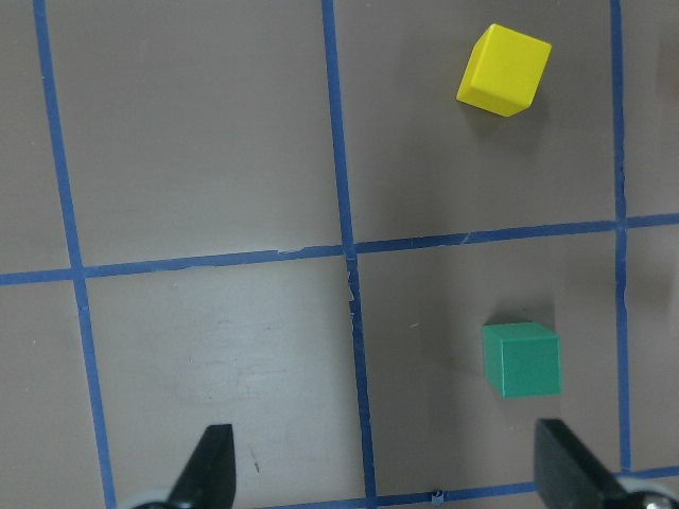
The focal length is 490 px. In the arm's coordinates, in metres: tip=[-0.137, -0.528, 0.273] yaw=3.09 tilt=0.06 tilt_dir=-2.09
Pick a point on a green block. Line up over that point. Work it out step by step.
Green block: pixel (522, 360)
Going straight down, the gripper lands at: (350, 301)
Offset right in the image ≈ 0.135 m
Offset up in the image ≈ -0.043 m
Image right, in the arm's axes = (cos(yaw), sin(yaw)) = (cos(3.09), sin(3.09)) = (-0.999, 0.052)
Image up, in the arm's axes = (-sin(yaw), cos(yaw)) = (-0.052, -0.999)
Move = offset right × image right + offset up × image up = 0.135 × (-0.999, 0.052) + (-0.043) × (-0.052, -0.999) = (-0.133, 0.050) m
Goal = tip + move = (-0.137, -0.528) + (-0.133, 0.050) = (-0.270, -0.478) m
Distance to move = √((-0.133)² + 0.050²) = 0.142 m
Lined up before moving (within 0.02 m)? 0.142 ≥ 0.02, so no
